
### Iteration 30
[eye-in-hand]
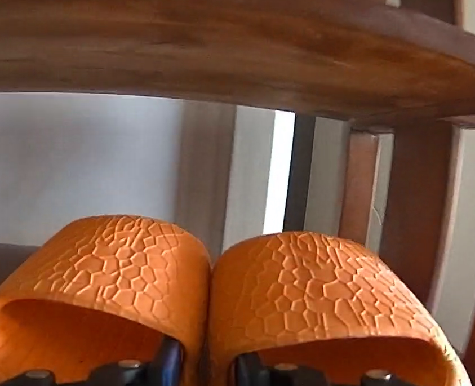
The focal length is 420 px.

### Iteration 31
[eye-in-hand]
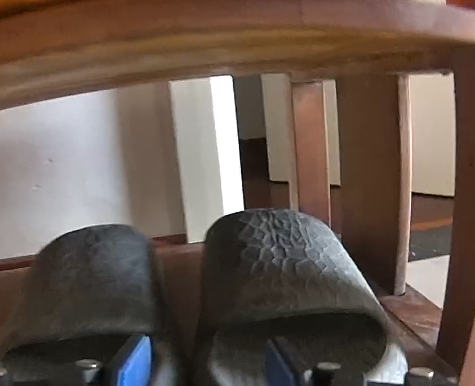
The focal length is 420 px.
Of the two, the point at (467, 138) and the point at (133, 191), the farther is the point at (133, 191).
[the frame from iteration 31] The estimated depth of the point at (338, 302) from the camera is 20cm.
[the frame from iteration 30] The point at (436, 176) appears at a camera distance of 31cm.
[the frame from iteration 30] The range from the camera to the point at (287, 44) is 23cm.
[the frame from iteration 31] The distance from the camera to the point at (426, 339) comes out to 25cm.
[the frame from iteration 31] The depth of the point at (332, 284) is 21cm.
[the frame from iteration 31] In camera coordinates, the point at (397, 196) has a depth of 30cm.
